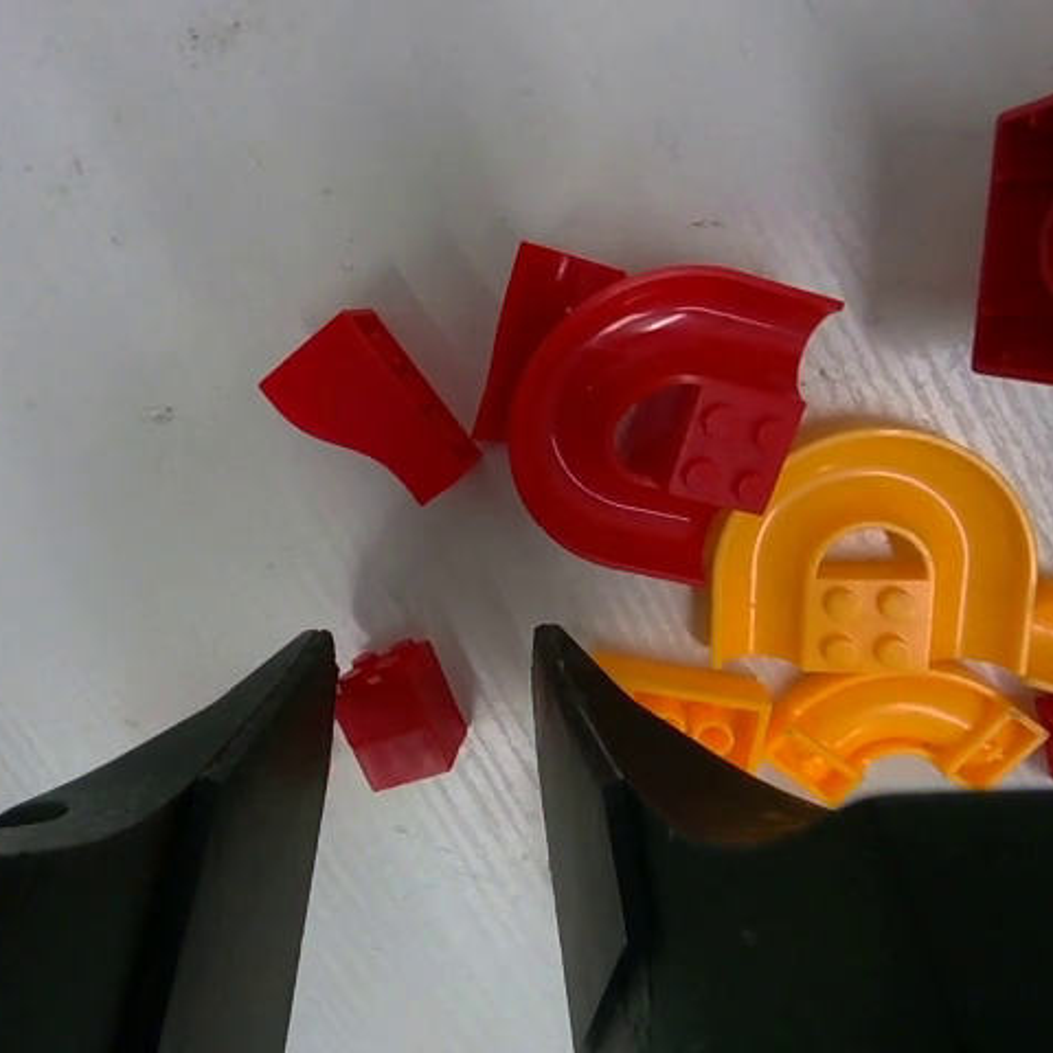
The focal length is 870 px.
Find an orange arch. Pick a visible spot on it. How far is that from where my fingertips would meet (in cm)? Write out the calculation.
Where the fingertips would meet: at (432, 645), depth ≈ 14.9 cm
Orange arch: at (900, 481), depth ≈ 13.1 cm
Forward = object depth − fingertip depth = 13.1 − 14.9 = -1.8 cm
Right of the fingertips ≈ 7.2 cm
Down from the fingertips ≈ -2.7 cm
Total distance = √(forward² + right² + down²) = √((-1.8)² + 7.2² + (-2.7)²) = 7.9 cm
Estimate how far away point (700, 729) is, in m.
0.145
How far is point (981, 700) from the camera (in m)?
0.138
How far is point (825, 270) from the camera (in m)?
0.131
